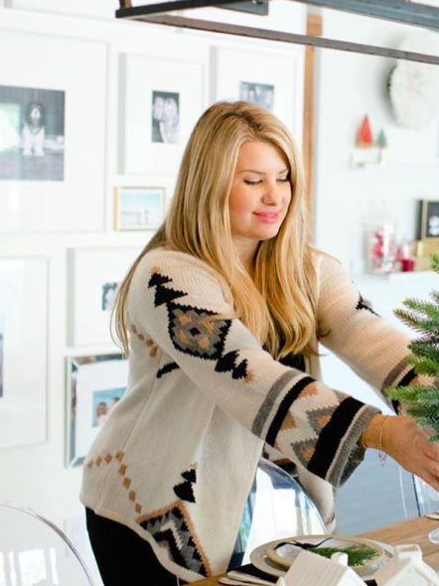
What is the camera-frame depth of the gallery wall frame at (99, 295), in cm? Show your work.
Opposite edges: (104, 246), (102, 352)
Real size across the line of sight ≈ 37.3 cm
Apparent size = √((104 - 102)² + (352 - 246)²) = 106 px
Focal length ≈ 1180 px
Depth = focal length × real size / apparent size = 1180 × 37.3 / 106 = 415.2 cm
